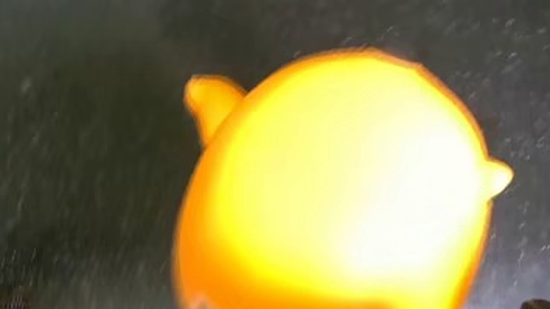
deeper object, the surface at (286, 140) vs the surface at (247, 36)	the surface at (247, 36)
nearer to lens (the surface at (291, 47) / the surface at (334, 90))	the surface at (334, 90)
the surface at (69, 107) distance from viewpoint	23 centimeters
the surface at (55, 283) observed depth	22 centimeters
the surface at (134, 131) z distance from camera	22 centimeters
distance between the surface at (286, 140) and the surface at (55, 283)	18 centimeters
